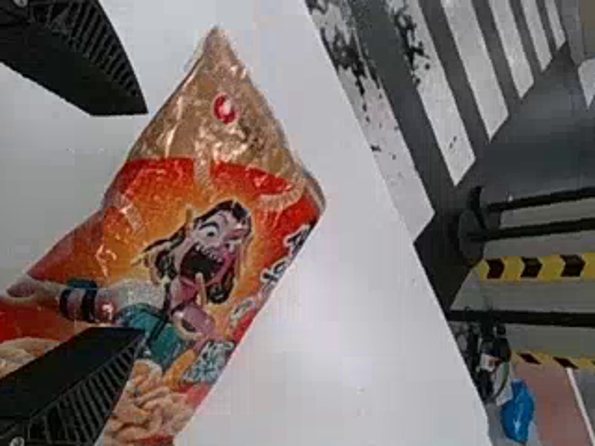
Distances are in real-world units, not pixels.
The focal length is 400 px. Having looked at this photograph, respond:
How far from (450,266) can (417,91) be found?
97.3cm

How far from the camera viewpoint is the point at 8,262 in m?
0.243

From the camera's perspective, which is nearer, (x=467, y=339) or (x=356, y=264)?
(x=356, y=264)

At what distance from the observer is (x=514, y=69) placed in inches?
135.60

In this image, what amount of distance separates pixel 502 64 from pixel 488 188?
125.0 cm

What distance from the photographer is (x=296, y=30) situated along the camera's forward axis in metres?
0.444

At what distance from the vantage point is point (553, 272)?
2.111 metres

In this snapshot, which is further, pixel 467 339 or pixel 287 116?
pixel 467 339

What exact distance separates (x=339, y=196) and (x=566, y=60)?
19.000ft

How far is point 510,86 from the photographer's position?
3311 mm

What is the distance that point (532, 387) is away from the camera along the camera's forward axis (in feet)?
9.152

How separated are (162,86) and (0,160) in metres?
0.132

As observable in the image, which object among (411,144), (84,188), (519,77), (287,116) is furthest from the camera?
(519,77)

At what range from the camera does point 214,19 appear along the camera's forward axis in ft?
1.213

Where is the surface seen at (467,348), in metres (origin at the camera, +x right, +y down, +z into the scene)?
(0.915, 0.677, 2.181)

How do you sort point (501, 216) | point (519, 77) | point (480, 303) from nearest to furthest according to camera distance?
point (480, 303)
point (501, 216)
point (519, 77)

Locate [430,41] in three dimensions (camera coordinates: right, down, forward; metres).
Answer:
(0.790, -1.079, 2.394)

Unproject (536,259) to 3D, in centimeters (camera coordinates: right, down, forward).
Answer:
(128.9, 19.6, 218.7)

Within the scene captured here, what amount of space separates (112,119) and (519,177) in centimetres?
345.1

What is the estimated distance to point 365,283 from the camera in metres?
0.470

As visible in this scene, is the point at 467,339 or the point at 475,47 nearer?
the point at 467,339

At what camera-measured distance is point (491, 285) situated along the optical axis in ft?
7.865

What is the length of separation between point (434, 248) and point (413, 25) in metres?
1.263
